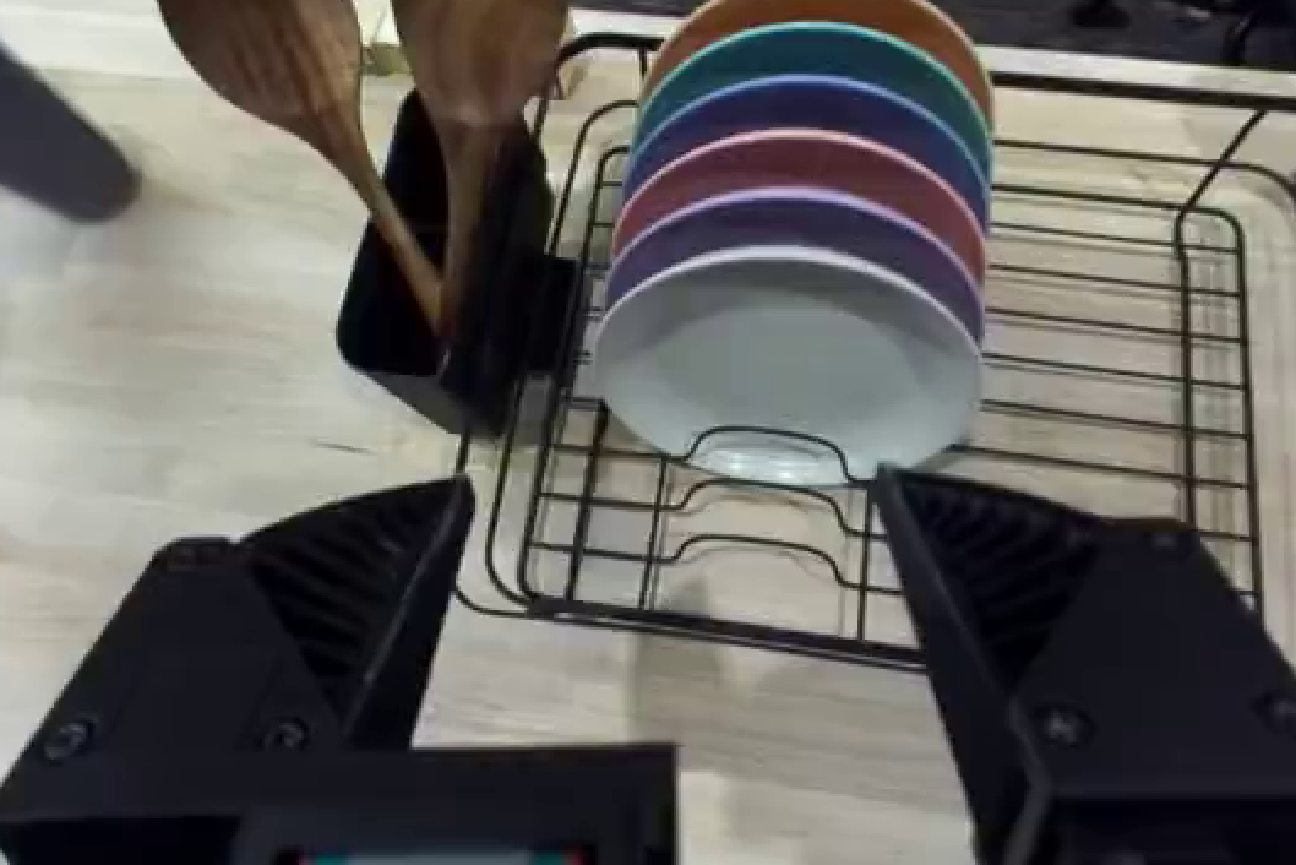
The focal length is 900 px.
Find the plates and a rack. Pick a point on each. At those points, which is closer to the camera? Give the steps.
Plates: pixel (799, 302), depth: about 38.7 cm
Rack: pixel (1265, 474), depth: about 47.8 cm
Compare the depths: 38.7 < 47.8
Closer to the camera: plates
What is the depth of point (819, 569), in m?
0.472
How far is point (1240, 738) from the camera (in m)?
0.108
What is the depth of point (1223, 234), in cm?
52.3
